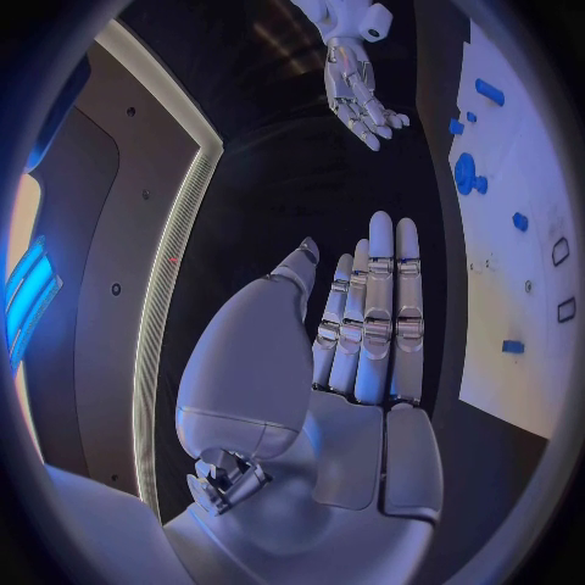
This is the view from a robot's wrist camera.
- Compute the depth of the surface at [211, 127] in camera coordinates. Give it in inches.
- Close to 46.0 inches.
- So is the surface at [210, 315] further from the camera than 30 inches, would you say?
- yep
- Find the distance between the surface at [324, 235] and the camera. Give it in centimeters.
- Roughly 67.3 centimeters.
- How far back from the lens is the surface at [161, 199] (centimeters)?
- That's 102.9 centimeters.
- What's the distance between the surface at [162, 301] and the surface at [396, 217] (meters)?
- Close to 1.641 meters.
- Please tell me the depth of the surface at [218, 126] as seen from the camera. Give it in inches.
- Depth: 46.4 inches.
